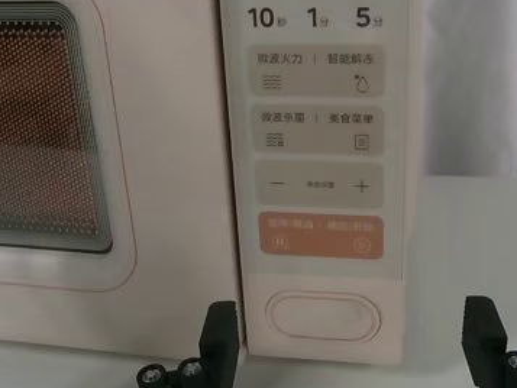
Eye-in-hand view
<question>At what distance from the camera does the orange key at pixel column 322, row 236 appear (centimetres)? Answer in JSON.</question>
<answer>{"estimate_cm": 26.7}</answer>
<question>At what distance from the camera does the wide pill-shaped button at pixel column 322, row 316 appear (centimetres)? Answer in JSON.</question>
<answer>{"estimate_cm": 28.3}</answer>
